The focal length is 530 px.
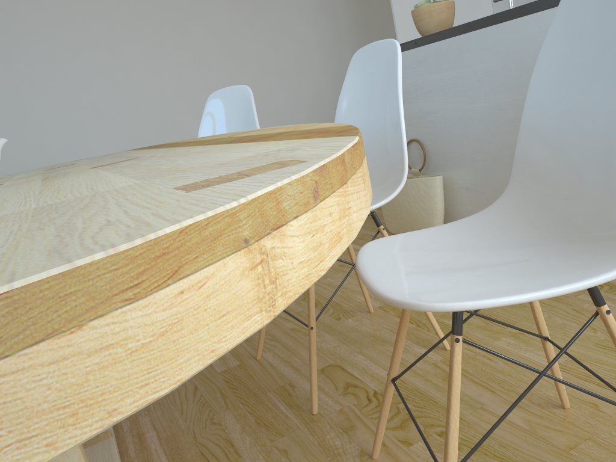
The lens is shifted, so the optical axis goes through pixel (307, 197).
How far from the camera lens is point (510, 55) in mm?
2005

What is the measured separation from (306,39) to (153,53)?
56.7 inches

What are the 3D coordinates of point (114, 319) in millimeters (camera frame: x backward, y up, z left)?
(-210, -48, 76)

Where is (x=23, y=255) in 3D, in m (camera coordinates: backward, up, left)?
(-0.24, -0.03, 0.13)

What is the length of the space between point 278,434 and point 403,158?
76 cm

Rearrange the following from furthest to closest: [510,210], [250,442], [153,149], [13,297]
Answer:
[153,149] → [250,442] → [510,210] → [13,297]

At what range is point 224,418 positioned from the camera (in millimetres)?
1417

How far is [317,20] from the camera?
5088 mm

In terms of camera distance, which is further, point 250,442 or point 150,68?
point 150,68

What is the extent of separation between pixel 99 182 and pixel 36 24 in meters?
4.14

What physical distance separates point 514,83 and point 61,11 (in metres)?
3.57

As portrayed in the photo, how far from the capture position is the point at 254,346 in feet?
5.96

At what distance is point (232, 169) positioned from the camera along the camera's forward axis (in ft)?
1.42

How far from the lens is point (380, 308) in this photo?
1.91 metres

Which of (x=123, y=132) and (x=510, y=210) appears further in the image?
(x=123, y=132)

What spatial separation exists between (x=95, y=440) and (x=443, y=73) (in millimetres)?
1914

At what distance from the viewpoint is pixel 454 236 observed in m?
1.03

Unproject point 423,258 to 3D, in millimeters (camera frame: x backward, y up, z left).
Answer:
(-958, -110, -207)

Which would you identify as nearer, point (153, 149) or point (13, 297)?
point (13, 297)

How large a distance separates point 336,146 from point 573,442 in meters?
0.97

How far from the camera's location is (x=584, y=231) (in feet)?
2.84

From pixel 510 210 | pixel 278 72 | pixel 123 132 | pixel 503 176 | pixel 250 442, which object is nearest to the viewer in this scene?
pixel 510 210

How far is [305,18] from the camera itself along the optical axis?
5.03 meters
